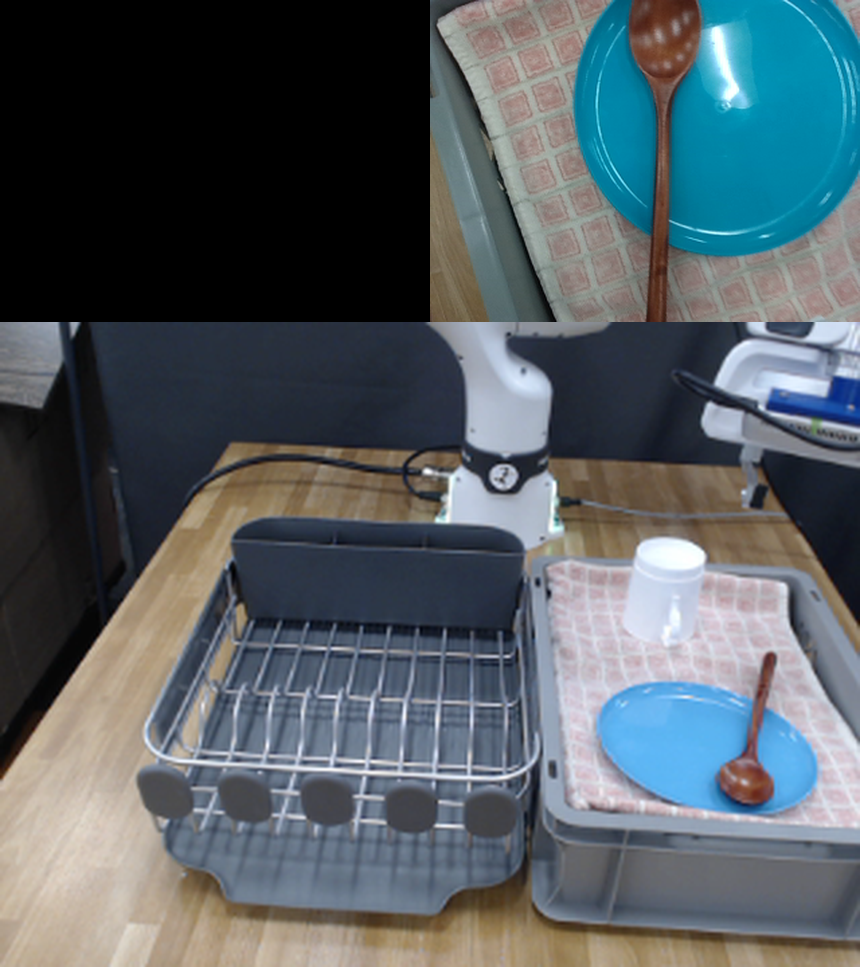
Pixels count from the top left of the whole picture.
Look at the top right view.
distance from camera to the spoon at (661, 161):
237mm
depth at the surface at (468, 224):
224mm
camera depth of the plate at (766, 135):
249mm
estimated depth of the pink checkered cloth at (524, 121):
252mm
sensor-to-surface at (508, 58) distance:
252mm
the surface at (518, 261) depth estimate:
243mm
